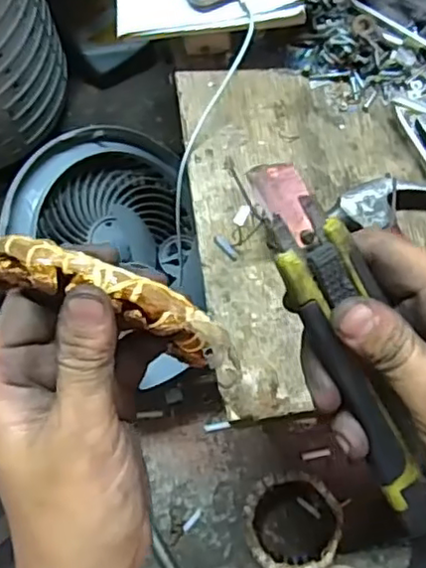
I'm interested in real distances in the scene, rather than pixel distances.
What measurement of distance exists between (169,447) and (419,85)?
0.49 meters

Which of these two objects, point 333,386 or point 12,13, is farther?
point 12,13

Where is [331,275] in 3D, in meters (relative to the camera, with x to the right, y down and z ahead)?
(0.042, -0.003, 0.223)

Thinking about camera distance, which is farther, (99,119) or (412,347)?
(99,119)

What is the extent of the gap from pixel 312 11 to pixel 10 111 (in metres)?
0.40

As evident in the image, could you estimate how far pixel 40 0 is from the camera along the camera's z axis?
698 mm

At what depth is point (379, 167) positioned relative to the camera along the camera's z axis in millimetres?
485

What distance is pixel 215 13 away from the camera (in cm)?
48.0

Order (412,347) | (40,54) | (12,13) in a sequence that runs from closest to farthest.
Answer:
(412,347), (12,13), (40,54)

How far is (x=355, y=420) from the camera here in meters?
0.25

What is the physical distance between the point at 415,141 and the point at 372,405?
29.8cm

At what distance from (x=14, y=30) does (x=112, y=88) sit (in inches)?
9.38

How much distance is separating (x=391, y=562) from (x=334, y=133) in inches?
19.03

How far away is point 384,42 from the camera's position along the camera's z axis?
496mm

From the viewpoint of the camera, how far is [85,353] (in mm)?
220

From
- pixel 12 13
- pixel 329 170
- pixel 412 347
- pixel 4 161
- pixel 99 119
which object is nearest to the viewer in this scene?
pixel 412 347

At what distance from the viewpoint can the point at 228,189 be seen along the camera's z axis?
1.597 feet

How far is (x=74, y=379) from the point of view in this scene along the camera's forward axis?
0.717 ft

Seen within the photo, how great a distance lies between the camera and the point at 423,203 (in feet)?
1.58

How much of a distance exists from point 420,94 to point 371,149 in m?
0.06

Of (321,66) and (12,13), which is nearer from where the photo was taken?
(321,66)

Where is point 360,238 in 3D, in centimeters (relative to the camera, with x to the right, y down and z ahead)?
(5.6, -1.7, 23.5)

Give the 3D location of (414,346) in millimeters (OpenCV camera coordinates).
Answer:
(71, 21, 221)
